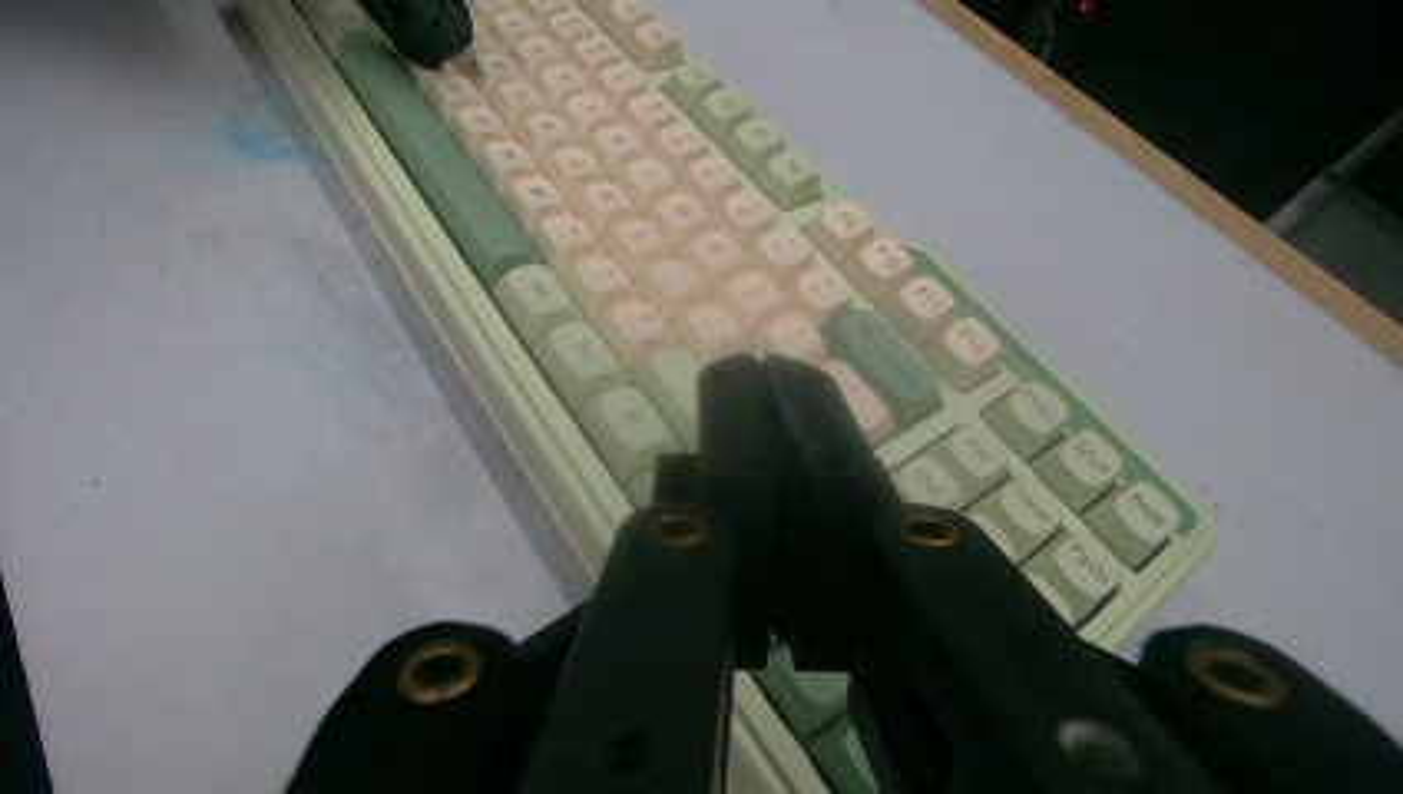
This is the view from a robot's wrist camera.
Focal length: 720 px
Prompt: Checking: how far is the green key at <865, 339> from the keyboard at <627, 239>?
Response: About 7.6 centimeters.

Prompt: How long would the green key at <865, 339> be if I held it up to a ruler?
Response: About 3.6 centimeters.

